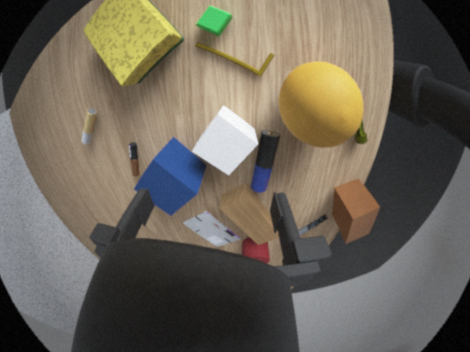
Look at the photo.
How much distance separates the camera from the ball located at column 320, row 104?
a: 0.8 centimeters
b: 3.6 centimeters
c: 7.4 centimeters
d: 1.7 centimeters
c

Camera distance of the battery located at column 264, row 160?
a: 8.6 centimeters
b: 14.8 centimeters
b

Please determine how far apart the block located at column 226, row 141 and the cube located at column 173, row 177 are.
a: 3.2 centimeters
b: 5.3 centimeters
b

Report the point-to-point distance between the battery located at column 264, row 160 and the ball located at column 320, row 104.
a: 8.0 centimeters
b: 34.3 centimeters
c: 71.1 centimeters
d: 16.6 centimeters
a

Could you check if the hex key located at column 238, row 61 is closer to the camera than 5 centimeters?
a: Yes
b: No
b

closer one? the spot at column 80, row 102 / the spot at column 214, row 238
a: the spot at column 80, row 102
b: the spot at column 214, row 238
a

